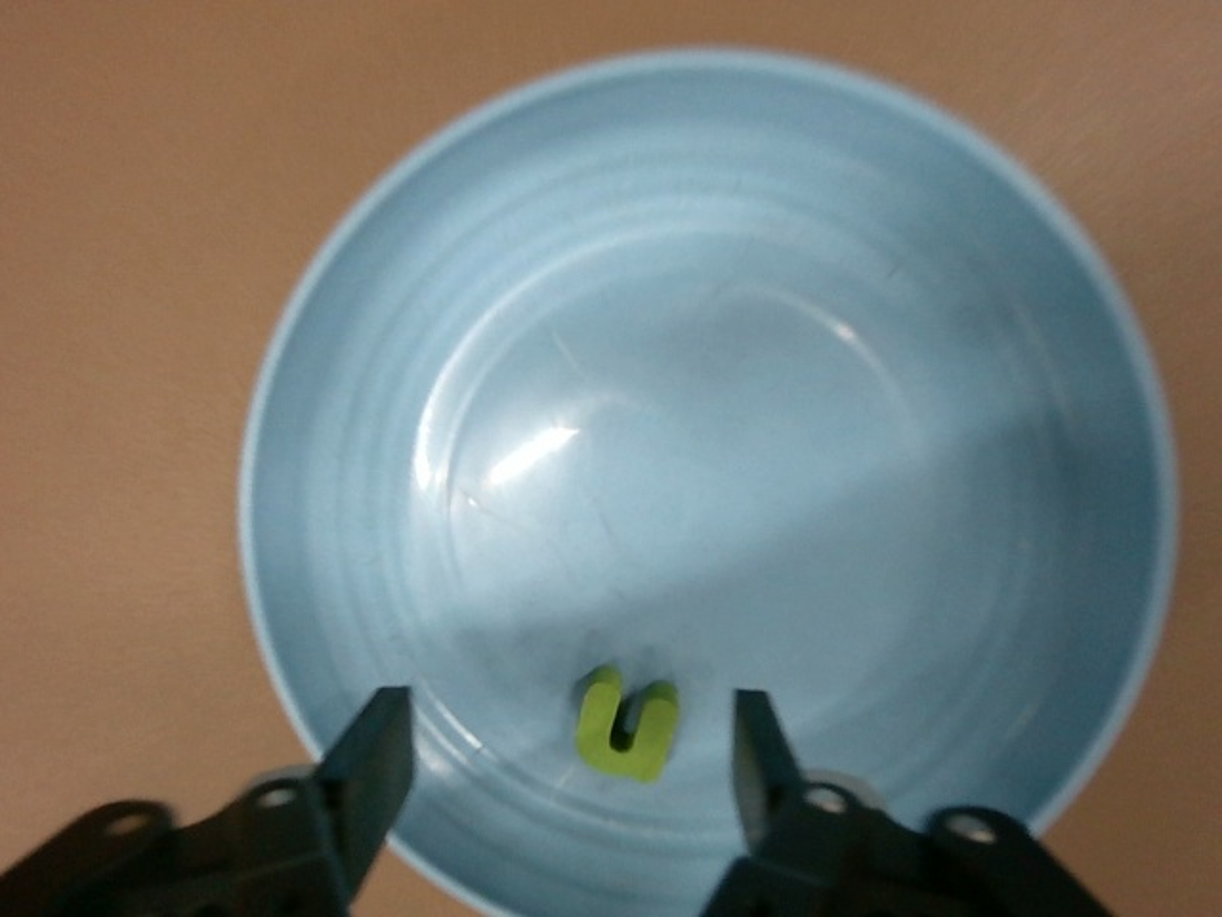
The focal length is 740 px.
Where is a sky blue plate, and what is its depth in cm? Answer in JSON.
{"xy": [764, 383], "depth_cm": 17.6}
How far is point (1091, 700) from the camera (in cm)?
15.9
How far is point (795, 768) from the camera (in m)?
0.12
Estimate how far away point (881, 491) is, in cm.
17.7
